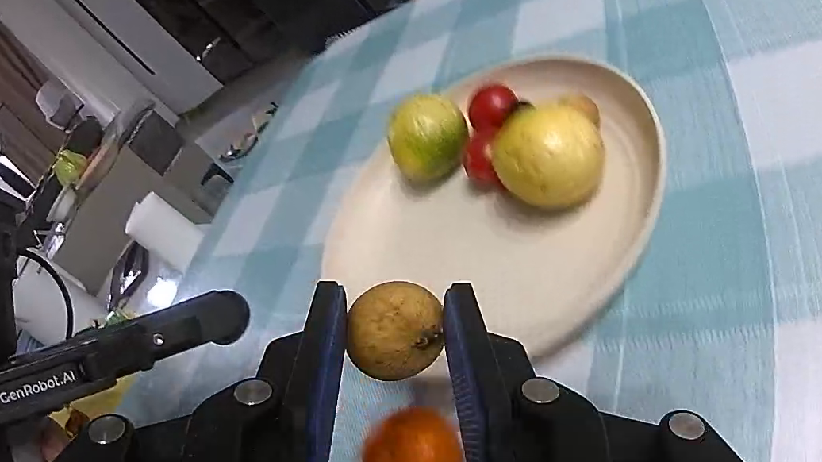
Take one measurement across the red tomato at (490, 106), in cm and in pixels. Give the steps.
Real span: about 3.3 cm
Edge pixels: (474, 128), (505, 86)
Apparent span = sqrt((505 - 474)^2 + (128 - 86)^2) = 52 px
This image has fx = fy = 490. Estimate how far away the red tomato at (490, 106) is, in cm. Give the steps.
Distance = focal length * real span / apparent span = 490 * 3.3 / 52 = 31.1 cm
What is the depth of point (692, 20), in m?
0.273
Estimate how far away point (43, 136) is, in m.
3.705
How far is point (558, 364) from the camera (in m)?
0.193
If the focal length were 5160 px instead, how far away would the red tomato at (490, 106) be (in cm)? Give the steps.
Distance = focal length * real span / apparent span = 5160 * 3.3 / 52 = 327.5 cm
